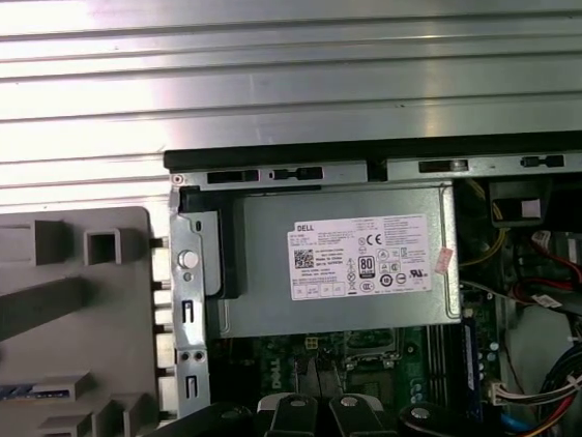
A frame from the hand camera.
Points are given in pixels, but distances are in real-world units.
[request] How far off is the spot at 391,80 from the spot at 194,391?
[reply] It's about 12.6 inches.
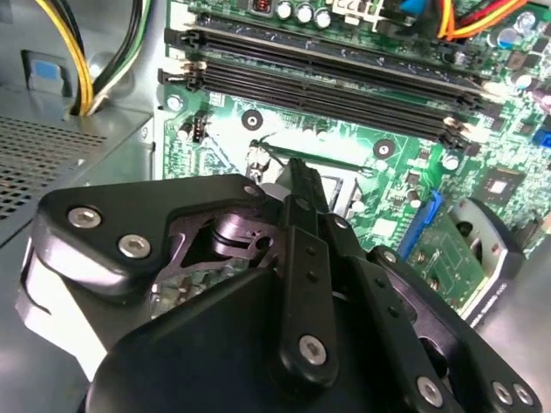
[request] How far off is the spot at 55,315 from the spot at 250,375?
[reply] It's about 1.7 inches.
